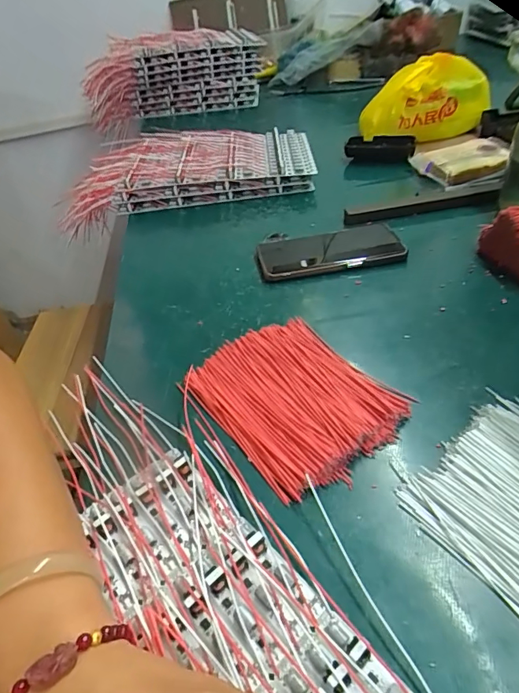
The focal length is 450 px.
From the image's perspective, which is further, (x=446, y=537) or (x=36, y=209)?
(x=36, y=209)

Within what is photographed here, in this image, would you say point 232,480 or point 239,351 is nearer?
point 232,480

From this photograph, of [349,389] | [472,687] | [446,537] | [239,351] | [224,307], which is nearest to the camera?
[472,687]

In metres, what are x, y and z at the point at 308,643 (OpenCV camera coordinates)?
(0.026, 0.155, 0.233)

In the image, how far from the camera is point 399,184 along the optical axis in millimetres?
651

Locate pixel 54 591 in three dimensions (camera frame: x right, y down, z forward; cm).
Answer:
(-9.2, 11.0, 20.1)

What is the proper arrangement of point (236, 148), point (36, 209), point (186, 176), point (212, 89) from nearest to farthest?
point (186, 176) → point (236, 148) → point (212, 89) → point (36, 209)

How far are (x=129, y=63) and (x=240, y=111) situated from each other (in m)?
0.257

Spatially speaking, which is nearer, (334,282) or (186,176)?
(334,282)

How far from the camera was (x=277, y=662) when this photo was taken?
227 mm

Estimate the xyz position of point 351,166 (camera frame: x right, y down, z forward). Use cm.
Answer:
(14.7, -28.8, 71.8)

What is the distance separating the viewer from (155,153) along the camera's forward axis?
73.1 cm

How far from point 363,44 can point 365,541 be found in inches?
40.49

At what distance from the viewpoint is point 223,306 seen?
1.546 ft

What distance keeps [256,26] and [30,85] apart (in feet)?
1.948

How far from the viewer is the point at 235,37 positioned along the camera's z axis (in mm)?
974

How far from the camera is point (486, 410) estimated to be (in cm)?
33.0

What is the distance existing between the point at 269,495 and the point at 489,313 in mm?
272

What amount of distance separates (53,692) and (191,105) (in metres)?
1.112

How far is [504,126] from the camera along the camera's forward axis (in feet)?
2.258

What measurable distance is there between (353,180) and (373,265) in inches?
10.21

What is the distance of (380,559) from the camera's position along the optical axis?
0.263 m

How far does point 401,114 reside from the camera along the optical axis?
0.689 metres
